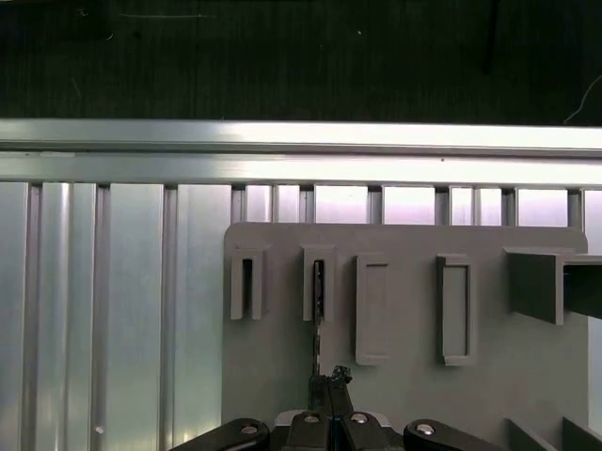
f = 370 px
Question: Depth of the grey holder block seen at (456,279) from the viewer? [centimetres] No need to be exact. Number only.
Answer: 20

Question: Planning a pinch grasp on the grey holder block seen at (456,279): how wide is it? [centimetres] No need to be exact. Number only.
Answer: 2

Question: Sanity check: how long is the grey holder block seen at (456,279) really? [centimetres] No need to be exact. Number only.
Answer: 6

